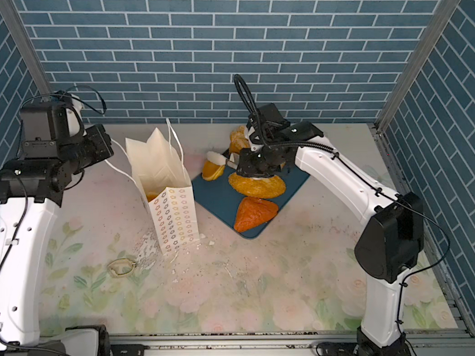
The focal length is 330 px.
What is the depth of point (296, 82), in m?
1.139
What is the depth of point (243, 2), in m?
0.931
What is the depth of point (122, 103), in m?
1.211
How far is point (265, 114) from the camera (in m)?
0.705
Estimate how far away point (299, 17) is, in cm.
96.2
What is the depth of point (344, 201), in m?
0.576
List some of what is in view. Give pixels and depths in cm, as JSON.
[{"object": "orange triangular bread", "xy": [251, 212], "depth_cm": 95.5}]
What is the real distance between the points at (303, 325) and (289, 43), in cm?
78.4
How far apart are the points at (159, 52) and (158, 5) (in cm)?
15.4
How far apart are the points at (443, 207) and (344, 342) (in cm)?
49.1
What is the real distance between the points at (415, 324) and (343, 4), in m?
0.853
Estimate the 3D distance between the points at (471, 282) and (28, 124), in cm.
106.7
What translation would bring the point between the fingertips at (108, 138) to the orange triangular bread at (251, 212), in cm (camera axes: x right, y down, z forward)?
34.0, 20.3, 22.9
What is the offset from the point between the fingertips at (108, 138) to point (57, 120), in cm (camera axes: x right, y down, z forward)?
-1.6, -1.7, -20.4
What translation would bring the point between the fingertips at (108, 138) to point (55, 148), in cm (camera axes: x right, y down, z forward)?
-1.3, 2.6, -22.0
